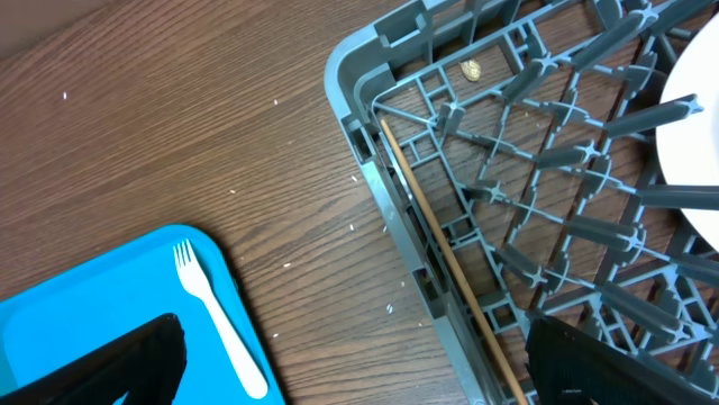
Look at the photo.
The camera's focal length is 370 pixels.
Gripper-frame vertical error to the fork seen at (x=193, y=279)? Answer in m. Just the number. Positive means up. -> -0.132
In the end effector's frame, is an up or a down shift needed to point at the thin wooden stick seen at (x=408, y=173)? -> down
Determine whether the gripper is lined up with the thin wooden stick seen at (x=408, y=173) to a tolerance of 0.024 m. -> no
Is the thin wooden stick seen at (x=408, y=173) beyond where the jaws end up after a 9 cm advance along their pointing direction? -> yes
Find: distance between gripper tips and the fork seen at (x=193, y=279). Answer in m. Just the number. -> 0.282
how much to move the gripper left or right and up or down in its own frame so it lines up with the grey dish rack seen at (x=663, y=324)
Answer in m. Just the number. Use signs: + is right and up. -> [0.168, -0.073]
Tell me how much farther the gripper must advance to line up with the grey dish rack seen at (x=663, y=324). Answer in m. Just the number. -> 0.082
